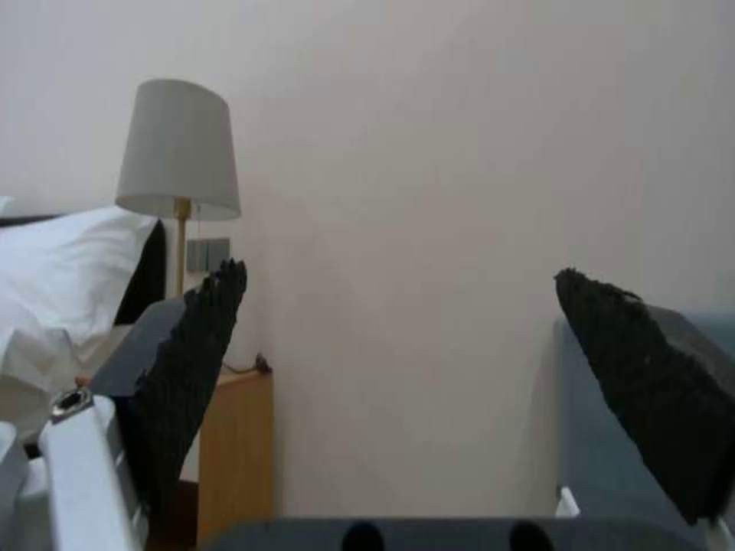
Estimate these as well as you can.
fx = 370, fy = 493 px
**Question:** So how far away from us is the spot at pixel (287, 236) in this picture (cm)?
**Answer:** 126.4 centimeters

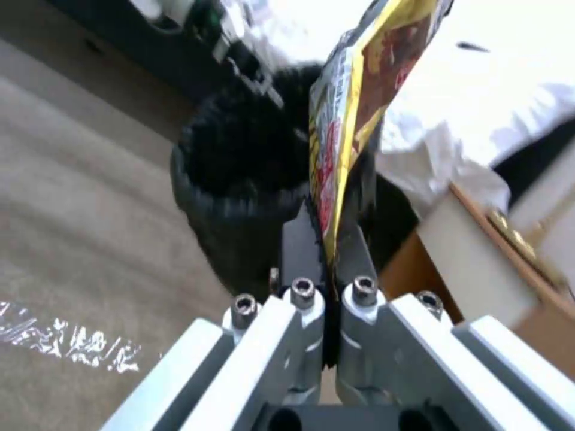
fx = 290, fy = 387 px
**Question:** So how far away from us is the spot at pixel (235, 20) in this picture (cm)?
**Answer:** 41.1 centimeters

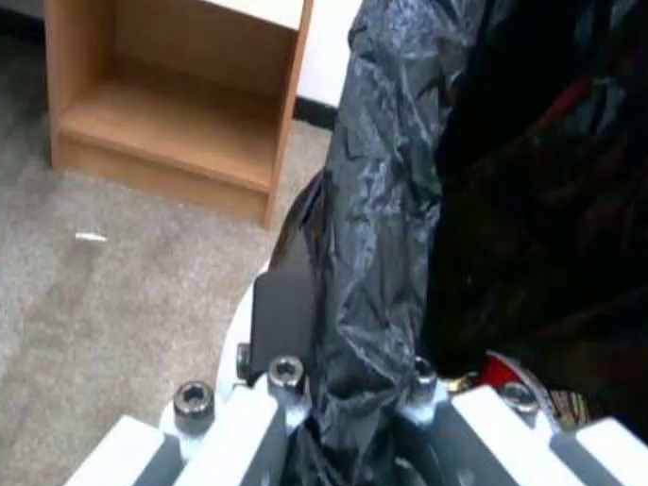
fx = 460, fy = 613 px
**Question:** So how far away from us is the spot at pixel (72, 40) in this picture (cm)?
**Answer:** 73.0 centimeters

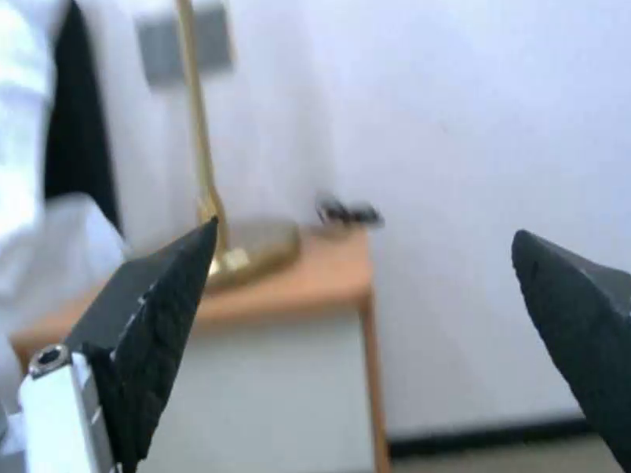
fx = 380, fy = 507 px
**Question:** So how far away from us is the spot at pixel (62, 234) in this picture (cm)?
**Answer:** 63.6 centimeters

